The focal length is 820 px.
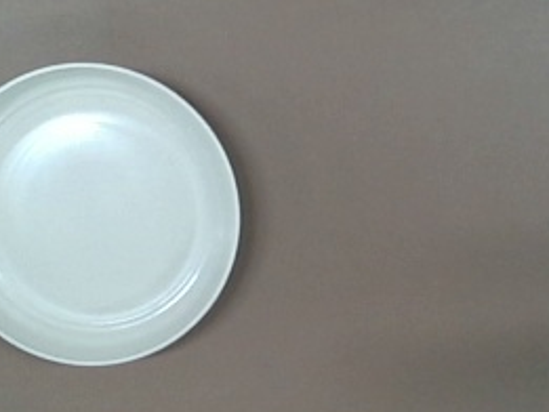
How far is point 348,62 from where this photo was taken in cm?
53.6

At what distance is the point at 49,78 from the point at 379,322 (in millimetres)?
273

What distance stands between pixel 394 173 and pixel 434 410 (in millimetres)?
168

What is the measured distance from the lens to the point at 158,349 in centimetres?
55.9

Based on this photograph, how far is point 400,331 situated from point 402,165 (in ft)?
0.372

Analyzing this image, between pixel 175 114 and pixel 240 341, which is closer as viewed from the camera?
pixel 175 114

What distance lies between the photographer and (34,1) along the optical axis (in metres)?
0.528

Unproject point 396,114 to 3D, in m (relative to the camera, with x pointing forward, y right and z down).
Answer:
(0.541, 0.080, -0.060)

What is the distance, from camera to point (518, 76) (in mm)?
539

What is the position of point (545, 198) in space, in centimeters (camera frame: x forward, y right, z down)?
(54.9, 18.0, -0.5)

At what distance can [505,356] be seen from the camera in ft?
1.846

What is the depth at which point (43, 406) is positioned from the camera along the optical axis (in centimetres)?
56.5

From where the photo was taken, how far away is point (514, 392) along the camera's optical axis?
0.566m

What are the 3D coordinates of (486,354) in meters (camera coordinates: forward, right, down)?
(0.562, 0.145, 0.101)

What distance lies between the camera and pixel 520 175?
0.547m

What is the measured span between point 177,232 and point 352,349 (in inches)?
5.67

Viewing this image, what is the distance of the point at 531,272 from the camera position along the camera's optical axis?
21.87 inches

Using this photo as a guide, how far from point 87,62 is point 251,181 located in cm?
13.5

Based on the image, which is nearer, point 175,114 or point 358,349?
point 175,114

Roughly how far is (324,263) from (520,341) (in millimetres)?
144
